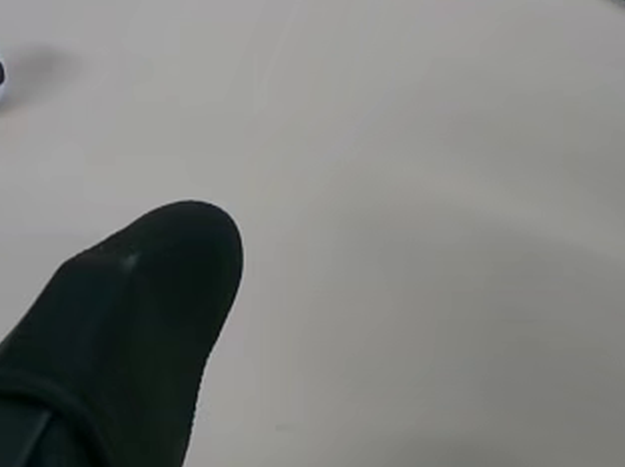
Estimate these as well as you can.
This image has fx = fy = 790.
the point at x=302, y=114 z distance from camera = 19.3 centimetres
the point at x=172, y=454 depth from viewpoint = 8.5 centimetres
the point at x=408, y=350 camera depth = 14.0 centimetres
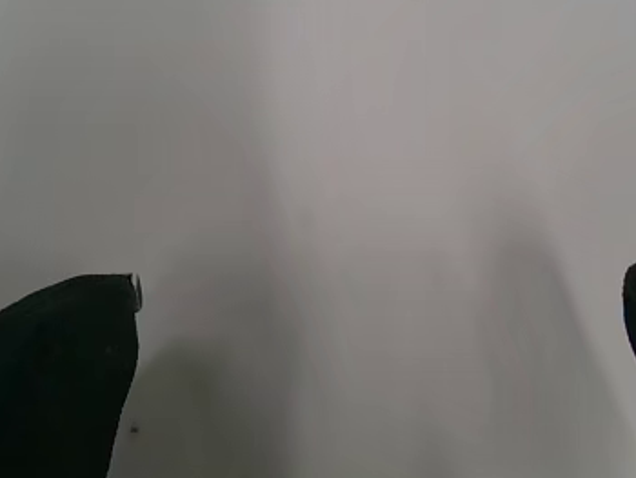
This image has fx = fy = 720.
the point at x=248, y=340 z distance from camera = 11.7 centimetres
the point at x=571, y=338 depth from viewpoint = 12.3 centimetres
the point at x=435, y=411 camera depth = 11.5 centimetres
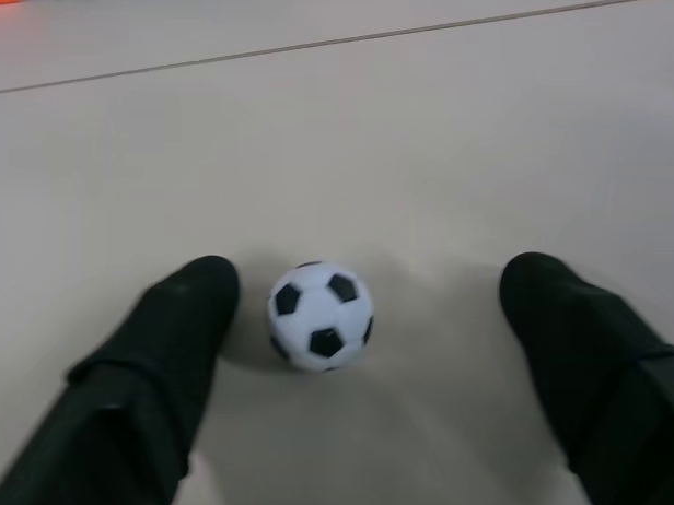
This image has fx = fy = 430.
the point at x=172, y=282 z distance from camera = 8.1 centimetres
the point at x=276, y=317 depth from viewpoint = 8.3 centimetres
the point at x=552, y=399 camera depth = 7.8 centimetres
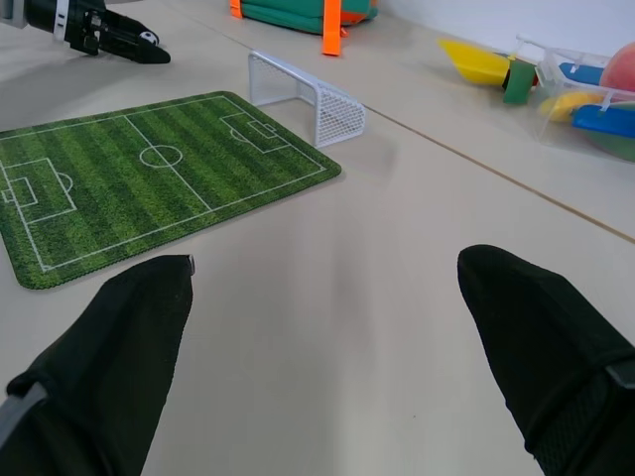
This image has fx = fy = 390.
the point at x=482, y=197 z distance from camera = 31.2 centimetres
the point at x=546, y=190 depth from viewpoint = 32.9 centimetres
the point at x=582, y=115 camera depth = 36.1 centimetres
